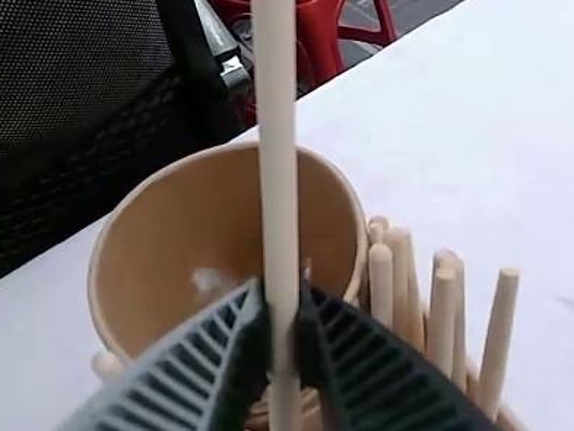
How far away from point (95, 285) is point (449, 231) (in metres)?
0.242

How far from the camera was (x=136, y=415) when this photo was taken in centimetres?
9.9

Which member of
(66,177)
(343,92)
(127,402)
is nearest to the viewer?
(127,402)

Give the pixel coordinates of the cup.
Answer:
(180, 247)

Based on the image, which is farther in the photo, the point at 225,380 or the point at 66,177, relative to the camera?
the point at 66,177

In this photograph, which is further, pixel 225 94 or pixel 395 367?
pixel 225 94

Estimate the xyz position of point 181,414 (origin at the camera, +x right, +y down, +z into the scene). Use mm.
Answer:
(-15, 29, 100)

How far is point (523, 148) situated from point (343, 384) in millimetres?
325

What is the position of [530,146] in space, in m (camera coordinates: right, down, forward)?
(0.146, -0.041, 0.393)

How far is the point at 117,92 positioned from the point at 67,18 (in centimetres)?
9.7

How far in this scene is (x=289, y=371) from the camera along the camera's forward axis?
0.136 m

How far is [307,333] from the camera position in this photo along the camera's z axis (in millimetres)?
126

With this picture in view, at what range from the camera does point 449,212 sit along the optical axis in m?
0.381

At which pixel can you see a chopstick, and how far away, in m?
[269,41], 0.112 m

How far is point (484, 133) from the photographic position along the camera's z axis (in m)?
0.408

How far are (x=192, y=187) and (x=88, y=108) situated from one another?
45.1cm

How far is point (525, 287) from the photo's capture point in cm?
31.5

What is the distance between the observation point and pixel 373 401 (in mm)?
102

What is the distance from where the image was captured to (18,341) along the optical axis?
0.398 metres
